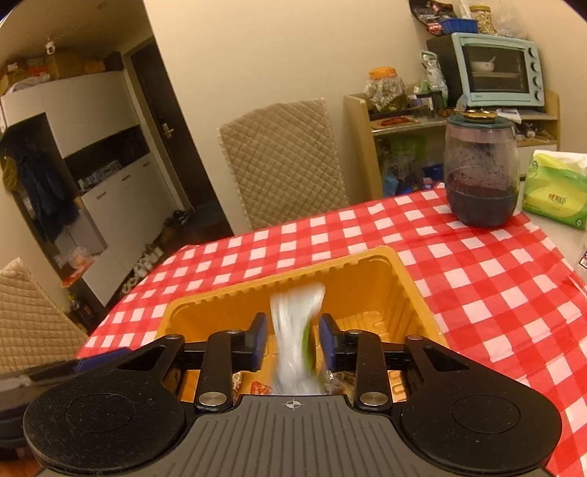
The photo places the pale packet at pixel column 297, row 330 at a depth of 13.0 cm.
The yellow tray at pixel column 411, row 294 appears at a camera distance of 22.1 cm.
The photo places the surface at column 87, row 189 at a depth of 187.8 cm.
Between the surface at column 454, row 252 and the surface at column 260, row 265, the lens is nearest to the surface at column 454, row 252.
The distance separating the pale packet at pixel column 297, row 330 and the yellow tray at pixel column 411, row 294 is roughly 13.5 cm.
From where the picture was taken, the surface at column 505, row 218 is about 31.9 cm away.
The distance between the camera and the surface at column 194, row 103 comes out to 110.2 cm.
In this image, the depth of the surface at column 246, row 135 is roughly 97.2 cm.
